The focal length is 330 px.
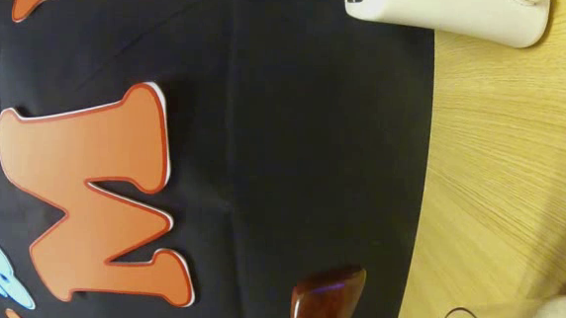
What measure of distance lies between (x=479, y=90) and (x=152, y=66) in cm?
40.9

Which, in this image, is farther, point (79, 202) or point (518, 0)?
point (79, 202)

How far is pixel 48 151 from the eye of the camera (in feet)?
1.308

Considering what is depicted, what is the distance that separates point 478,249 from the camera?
1.025ft

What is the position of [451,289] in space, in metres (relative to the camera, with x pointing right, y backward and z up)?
(0.232, -0.360, -0.200)

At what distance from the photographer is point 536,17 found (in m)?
0.174

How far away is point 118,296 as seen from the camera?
0.463 metres

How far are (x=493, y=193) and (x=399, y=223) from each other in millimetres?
213

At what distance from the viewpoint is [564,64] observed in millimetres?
174

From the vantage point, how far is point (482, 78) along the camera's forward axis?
30.8 centimetres

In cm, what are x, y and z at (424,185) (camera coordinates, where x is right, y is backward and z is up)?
(22.6, -47.6, -4.3)

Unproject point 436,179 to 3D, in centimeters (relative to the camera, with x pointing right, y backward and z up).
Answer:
(22.8, -43.4, -2.9)

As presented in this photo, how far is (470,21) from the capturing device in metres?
0.201

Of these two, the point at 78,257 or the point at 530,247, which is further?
the point at 78,257

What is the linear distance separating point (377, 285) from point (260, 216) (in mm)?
260

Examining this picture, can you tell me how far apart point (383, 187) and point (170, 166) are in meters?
0.312

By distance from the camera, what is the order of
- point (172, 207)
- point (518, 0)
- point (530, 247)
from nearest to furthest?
point (518, 0) < point (530, 247) < point (172, 207)

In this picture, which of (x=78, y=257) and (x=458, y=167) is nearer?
(x=458, y=167)

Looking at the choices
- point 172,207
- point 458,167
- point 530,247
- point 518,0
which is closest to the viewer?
point 518,0

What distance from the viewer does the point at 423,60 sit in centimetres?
42.3

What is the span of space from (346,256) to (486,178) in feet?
0.883

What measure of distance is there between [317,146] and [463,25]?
27.2 cm

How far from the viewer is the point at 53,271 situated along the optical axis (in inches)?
17.42
